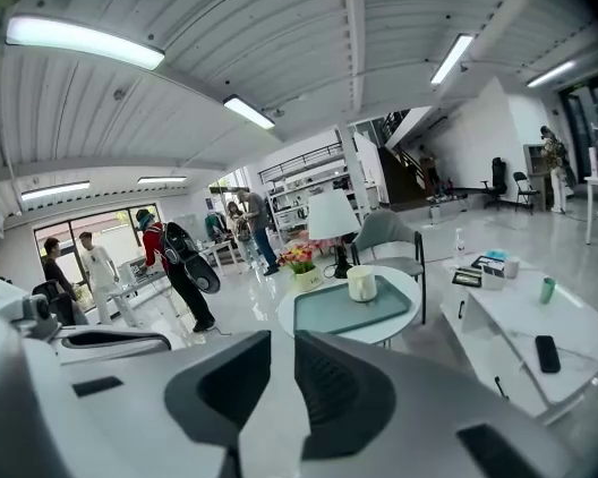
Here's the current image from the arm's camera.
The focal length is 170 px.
the point at (426, 270) further from lens than the cup near (362, 282)
Return a boolean.
Answer:
true
